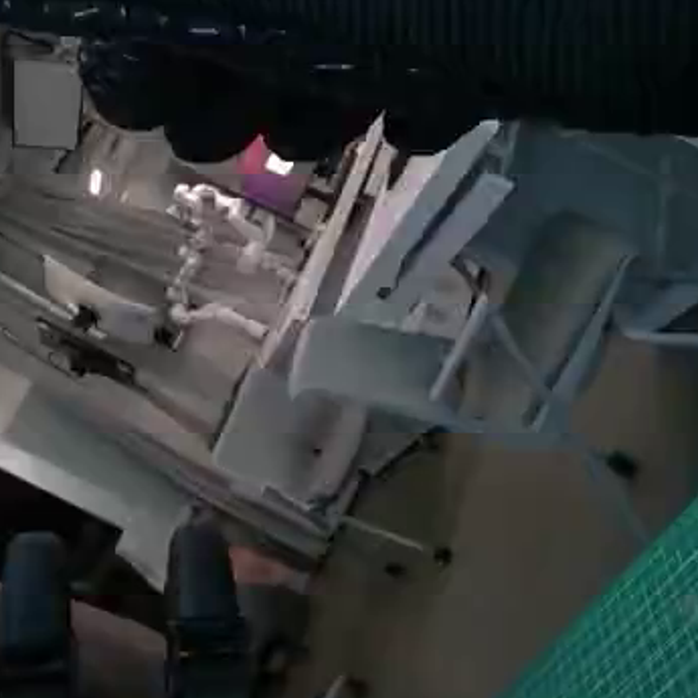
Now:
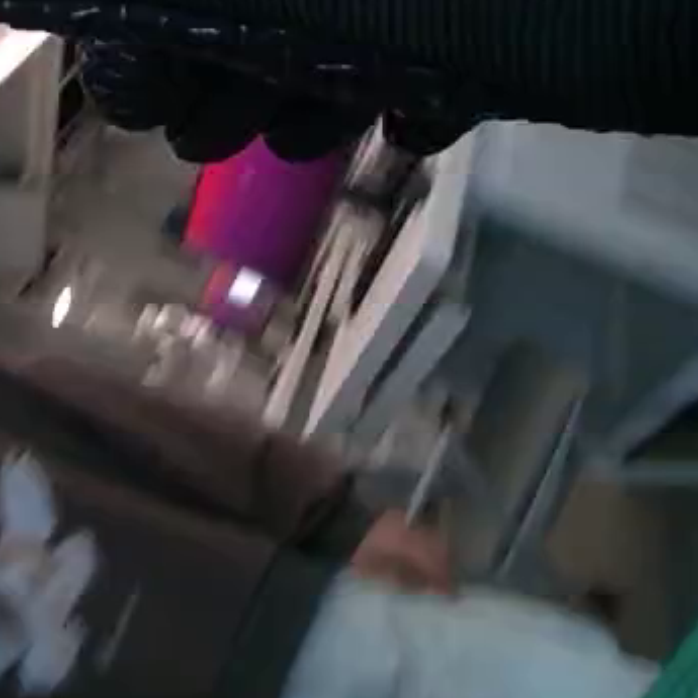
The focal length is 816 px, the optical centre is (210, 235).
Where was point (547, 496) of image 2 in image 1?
[580, 361]
